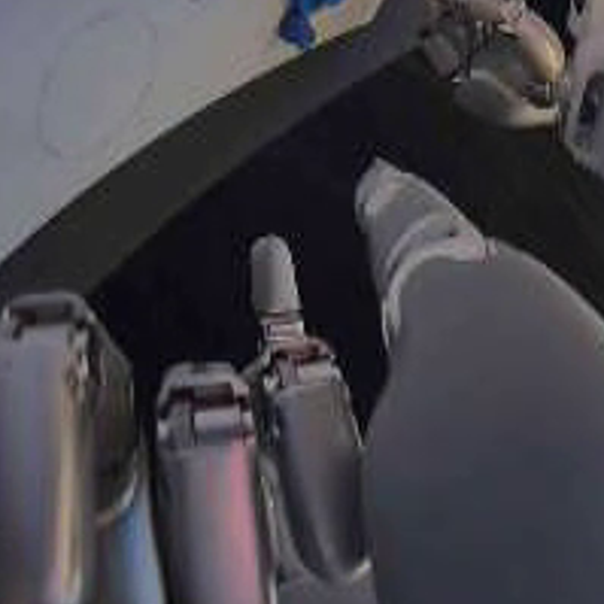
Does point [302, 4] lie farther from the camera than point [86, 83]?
yep

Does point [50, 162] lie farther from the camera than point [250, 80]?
nope

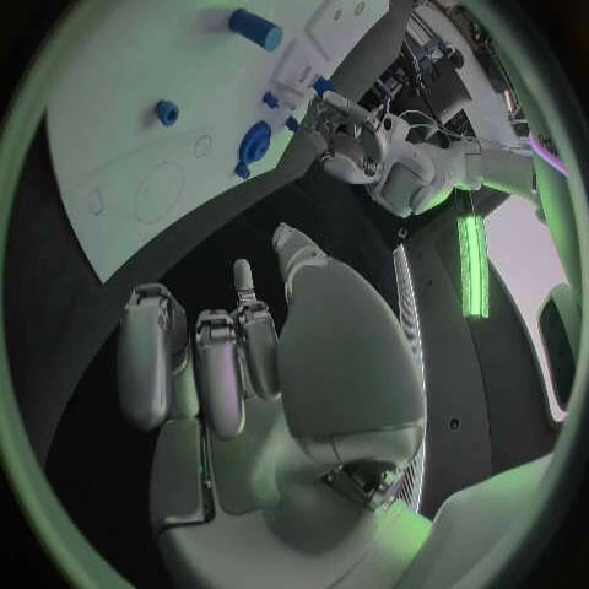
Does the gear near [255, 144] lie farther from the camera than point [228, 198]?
nope

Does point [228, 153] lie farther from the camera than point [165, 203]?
yep

